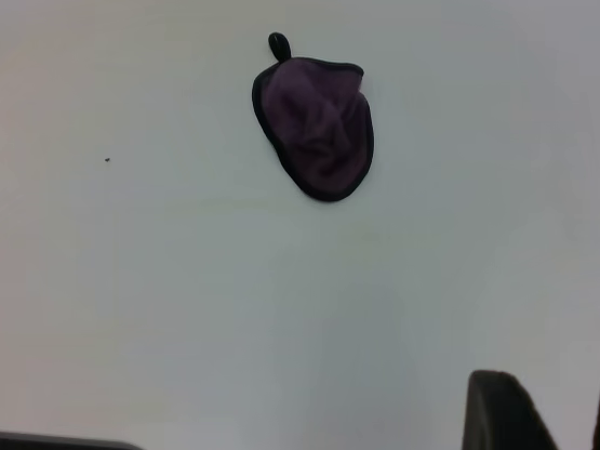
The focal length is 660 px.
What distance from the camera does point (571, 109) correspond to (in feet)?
2.148

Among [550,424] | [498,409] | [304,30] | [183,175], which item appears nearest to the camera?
[498,409]

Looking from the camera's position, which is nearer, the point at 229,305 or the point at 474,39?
the point at 229,305

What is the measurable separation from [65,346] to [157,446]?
10.6 centimetres

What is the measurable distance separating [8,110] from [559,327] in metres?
0.520

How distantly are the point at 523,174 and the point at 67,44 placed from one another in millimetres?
459

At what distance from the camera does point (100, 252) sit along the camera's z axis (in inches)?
21.38

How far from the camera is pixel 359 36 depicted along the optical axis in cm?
69.2

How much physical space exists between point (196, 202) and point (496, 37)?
0.370 metres

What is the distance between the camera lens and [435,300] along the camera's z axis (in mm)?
537

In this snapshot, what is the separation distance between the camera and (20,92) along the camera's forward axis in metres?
0.626

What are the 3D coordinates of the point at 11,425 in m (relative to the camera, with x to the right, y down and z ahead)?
(-0.205, 0.143, 0.469)

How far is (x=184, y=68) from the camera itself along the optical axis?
654 mm

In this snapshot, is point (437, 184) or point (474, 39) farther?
point (474, 39)

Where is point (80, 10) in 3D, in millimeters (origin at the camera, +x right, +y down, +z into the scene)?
(-226, -222, 688)

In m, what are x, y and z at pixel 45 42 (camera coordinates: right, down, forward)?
(-0.252, -0.181, 0.661)

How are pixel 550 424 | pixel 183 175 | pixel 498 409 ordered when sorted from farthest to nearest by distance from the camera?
1. pixel 183 175
2. pixel 550 424
3. pixel 498 409

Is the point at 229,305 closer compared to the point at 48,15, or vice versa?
the point at 229,305

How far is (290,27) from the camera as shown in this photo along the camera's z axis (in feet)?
2.273

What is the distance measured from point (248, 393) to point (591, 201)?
35.2 cm

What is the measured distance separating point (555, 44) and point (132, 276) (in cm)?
49.5

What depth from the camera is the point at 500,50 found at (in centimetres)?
69.3

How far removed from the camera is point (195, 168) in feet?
1.942
